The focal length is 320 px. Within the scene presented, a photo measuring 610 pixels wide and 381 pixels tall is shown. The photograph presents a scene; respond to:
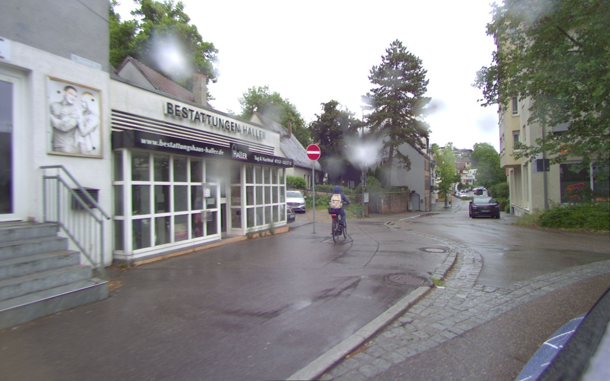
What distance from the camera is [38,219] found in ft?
16.6

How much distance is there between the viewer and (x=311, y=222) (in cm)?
1613

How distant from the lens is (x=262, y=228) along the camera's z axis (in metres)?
10.4

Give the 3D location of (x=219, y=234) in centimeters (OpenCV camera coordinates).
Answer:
(-247, 140, 956)

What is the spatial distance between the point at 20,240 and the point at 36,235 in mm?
215

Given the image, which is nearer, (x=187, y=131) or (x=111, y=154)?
(x=111, y=154)

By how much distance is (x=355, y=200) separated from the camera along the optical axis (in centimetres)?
2514

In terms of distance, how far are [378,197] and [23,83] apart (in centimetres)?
2704

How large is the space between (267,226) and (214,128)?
11.9ft

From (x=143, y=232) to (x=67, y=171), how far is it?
225cm

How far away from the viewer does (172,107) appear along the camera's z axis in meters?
7.62

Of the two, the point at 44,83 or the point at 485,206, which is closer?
the point at 44,83

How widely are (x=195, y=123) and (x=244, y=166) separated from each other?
285 cm

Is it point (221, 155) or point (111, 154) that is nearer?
point (111, 154)

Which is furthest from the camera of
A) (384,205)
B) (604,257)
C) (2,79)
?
(384,205)

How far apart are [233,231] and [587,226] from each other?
46.0 ft

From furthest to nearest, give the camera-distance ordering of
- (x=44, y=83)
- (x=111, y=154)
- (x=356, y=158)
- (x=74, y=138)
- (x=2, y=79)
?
1. (x=356, y=158)
2. (x=111, y=154)
3. (x=74, y=138)
4. (x=44, y=83)
5. (x=2, y=79)

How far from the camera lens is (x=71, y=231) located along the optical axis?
18.0 ft

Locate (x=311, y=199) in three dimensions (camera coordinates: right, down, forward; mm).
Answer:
(897, 1004, 26288)

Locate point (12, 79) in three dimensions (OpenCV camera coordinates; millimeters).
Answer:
(-4560, -1641, 4985)

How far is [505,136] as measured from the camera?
85.5ft

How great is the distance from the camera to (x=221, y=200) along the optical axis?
9.59m

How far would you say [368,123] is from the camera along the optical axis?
32.8m
